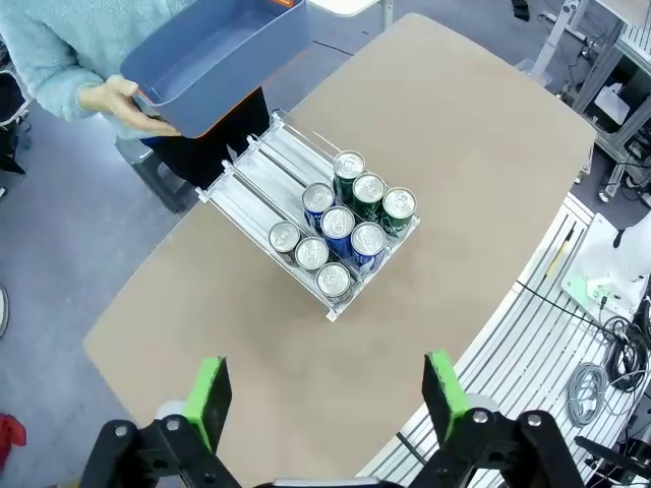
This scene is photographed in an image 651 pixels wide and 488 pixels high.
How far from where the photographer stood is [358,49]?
1.973 metres

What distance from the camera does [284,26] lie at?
0.450 m

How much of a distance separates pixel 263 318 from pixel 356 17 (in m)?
2.158

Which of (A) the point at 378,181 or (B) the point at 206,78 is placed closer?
(B) the point at 206,78

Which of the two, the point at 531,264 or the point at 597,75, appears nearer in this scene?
the point at 531,264

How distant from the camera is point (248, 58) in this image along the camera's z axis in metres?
0.447

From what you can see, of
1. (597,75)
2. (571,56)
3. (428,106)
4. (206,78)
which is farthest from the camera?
(571,56)

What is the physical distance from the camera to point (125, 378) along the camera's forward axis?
0.652 metres

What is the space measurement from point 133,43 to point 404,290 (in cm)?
66.0

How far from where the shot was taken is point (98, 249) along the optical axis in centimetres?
172.7

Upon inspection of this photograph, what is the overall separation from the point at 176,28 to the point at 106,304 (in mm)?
1584

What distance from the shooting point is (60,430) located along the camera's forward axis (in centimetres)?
144.2

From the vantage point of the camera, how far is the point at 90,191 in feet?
6.025

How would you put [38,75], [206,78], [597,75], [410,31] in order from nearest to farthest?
[206,78], [38,75], [410,31], [597,75]

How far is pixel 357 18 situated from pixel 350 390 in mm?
2255

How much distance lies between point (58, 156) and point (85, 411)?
1.648m

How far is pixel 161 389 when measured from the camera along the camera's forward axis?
641mm

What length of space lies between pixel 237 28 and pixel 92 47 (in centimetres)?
26.8

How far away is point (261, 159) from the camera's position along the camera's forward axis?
0.746 metres

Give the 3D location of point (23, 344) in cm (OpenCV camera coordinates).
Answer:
(-181.4, 58.2, 159.4)

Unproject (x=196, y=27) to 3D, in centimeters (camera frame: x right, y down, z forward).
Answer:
(-22.5, -37.9, 52.7)

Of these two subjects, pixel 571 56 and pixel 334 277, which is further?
pixel 571 56

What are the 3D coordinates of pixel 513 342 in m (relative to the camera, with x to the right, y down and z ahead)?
(0.418, 0.213, 0.730)
